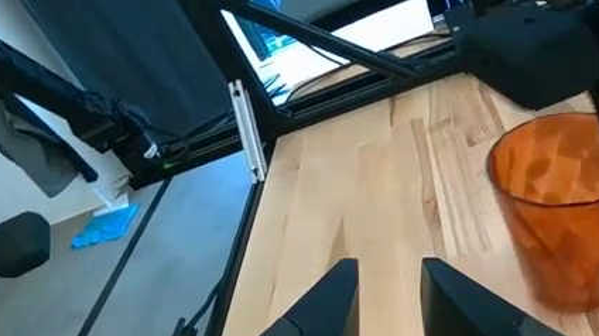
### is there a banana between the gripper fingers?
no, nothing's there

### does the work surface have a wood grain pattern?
yes, the surface shows a light wood grain.

### Tell me the distance between the camera and pixel (117, 67). A rough figure will do. Tell me briefly.
Roughly 3.1 meters from the viewpoint.

### Tell me how far into the scene pixel (236, 170) sits, measured from the camera. A rough figure will do. Tell me briefly.
About 0.7 meters from the camera.

### How far off is pixel (0, 172) from whoever took this picture? A rough figure will do. Tell me briefly.
About 3.1 meters.

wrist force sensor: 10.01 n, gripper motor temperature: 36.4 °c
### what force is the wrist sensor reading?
10.01 n

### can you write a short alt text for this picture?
a robot gripper's view over a light wooden table with a see-through orange cup at the right edge.

### Is the red cup at (570, 219) at less than 0.54 meters from the camera? (yes/no)
Yes

